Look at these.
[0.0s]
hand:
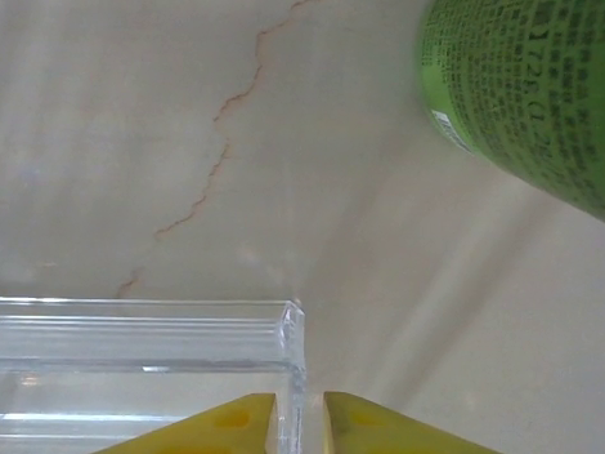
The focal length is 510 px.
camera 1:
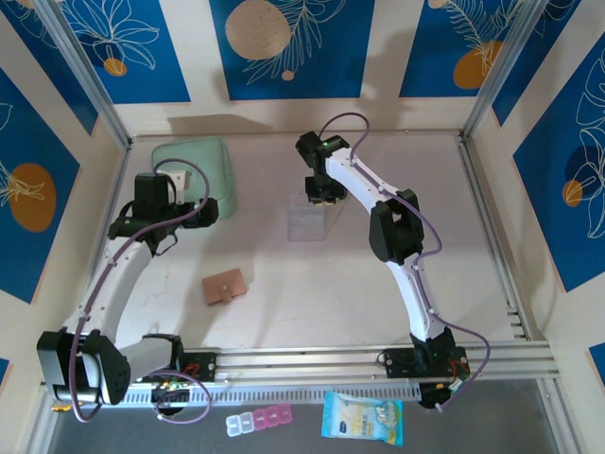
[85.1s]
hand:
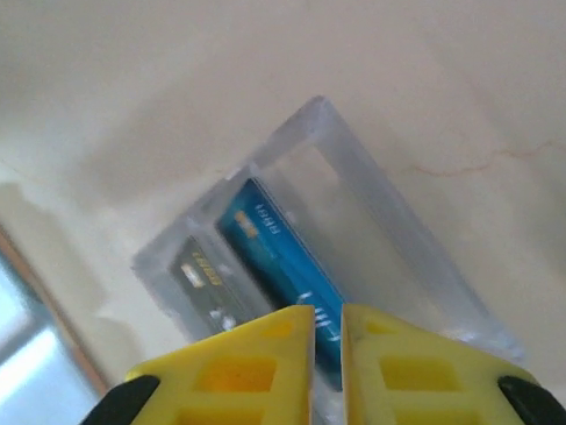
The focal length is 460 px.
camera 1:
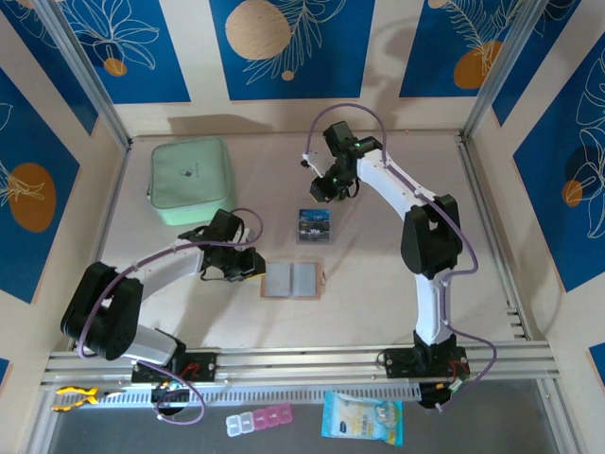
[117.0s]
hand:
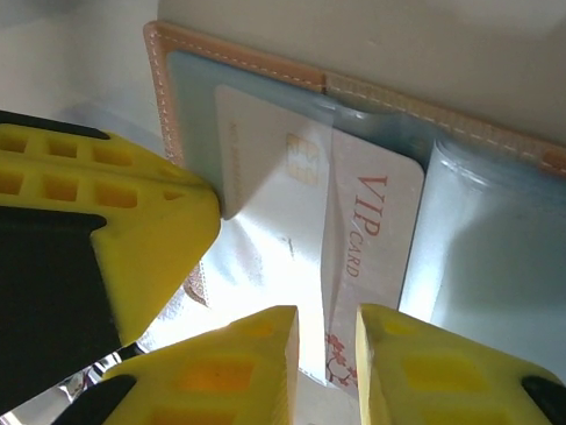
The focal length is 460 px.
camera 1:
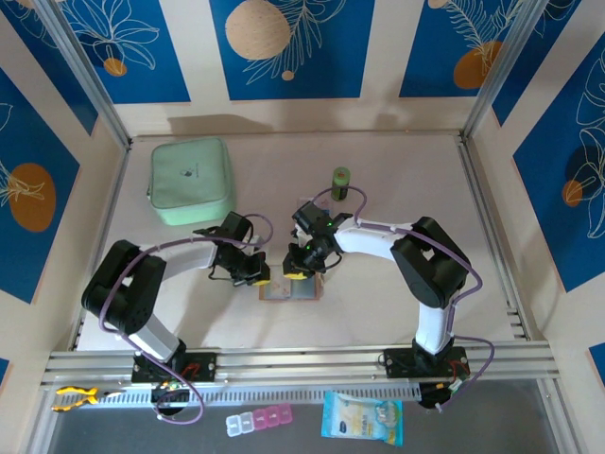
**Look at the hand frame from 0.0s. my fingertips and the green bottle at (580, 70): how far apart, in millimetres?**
72 mm

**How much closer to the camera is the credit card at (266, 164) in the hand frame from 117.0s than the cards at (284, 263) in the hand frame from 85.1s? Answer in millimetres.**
54 mm

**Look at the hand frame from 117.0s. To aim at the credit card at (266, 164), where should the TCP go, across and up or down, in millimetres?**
left: 15 mm; up: 22 mm

